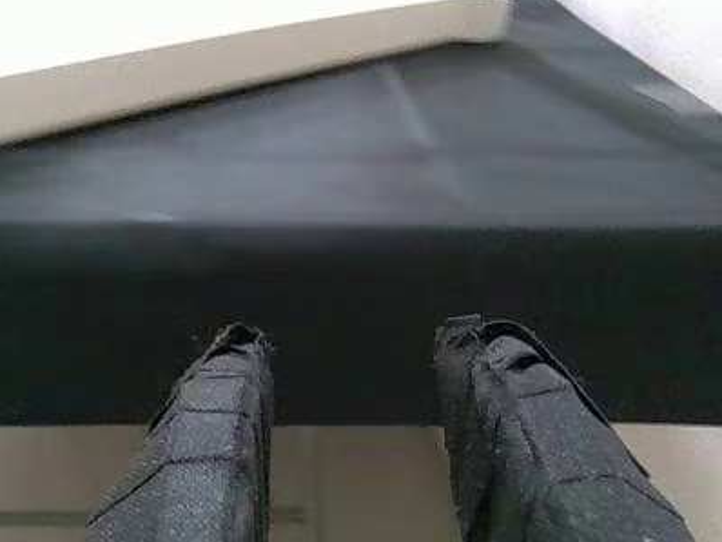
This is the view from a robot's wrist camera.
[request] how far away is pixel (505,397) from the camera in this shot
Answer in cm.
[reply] It's 7.9 cm away.
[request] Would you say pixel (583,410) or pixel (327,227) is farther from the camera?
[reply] Probably pixel (327,227).
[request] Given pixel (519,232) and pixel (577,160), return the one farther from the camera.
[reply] That would be pixel (577,160).
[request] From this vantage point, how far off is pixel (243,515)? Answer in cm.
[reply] 6.4 cm, roughly.
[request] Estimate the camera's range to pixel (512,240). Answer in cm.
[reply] Looks like 31.0 cm.
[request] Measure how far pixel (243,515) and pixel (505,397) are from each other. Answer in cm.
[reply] It comes to 3.1 cm.
